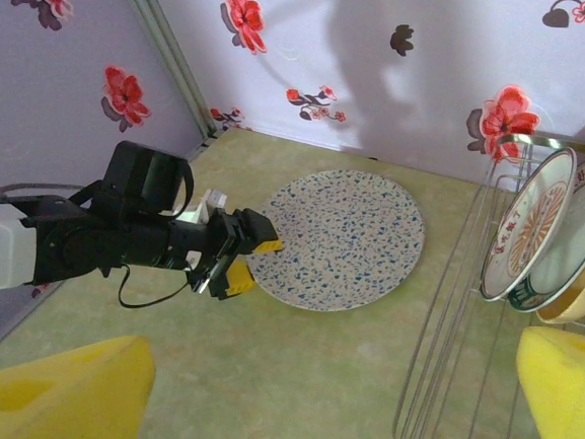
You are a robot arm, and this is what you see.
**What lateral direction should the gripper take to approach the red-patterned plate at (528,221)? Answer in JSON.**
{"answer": "right"}

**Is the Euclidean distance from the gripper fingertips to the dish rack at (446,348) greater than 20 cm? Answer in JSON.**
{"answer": true}

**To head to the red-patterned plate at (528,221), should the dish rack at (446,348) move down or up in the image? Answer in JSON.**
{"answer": "up"}

